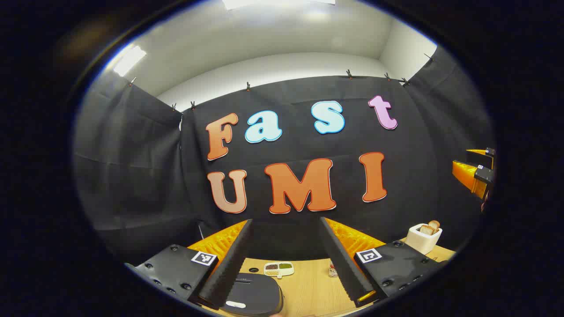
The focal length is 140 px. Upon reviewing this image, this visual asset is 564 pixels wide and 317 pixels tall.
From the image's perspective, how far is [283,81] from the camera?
0.91 metres

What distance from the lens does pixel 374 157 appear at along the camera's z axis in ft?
2.08

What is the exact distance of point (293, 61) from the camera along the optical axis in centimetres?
124.7

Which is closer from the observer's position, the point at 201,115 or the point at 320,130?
the point at 320,130

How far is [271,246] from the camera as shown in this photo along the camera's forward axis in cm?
66.8

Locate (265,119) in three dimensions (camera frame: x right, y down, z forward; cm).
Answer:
(-9.9, -30.1, 83.2)

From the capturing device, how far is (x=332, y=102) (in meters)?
0.77

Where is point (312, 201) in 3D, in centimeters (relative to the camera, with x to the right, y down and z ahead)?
(15.2, 22.2, 66.0)

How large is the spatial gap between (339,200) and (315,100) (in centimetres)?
69.2

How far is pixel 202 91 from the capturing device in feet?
4.22

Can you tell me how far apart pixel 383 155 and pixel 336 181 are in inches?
12.69

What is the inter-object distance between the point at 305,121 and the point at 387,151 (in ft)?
1.69

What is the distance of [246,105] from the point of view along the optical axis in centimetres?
91.3

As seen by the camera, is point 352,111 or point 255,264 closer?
point 255,264

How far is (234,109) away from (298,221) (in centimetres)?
93.1

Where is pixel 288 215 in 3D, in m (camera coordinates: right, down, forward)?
(0.036, 0.318, 0.680)

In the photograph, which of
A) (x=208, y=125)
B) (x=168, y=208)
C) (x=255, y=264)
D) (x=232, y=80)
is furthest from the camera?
(x=232, y=80)

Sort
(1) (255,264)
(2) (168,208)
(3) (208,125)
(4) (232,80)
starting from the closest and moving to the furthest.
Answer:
(1) (255,264)
(2) (168,208)
(3) (208,125)
(4) (232,80)

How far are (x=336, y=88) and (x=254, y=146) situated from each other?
71.9 cm

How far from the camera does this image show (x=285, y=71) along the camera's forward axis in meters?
1.22

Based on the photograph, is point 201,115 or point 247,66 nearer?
point 201,115

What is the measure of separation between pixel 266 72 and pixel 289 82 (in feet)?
1.98

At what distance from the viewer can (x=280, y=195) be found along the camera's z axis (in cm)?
69.0
